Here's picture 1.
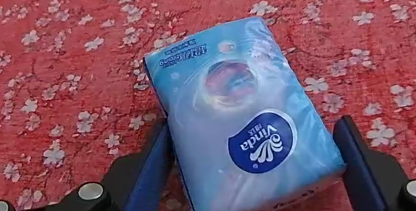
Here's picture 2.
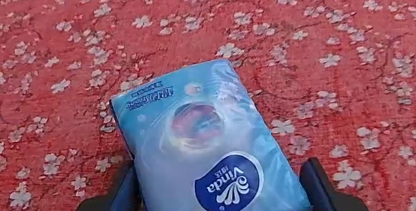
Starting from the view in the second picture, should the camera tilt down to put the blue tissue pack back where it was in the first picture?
Yes
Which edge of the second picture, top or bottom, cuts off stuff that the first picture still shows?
Bottom
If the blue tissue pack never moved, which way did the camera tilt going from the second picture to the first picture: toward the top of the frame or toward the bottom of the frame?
Toward the bottom of the frame
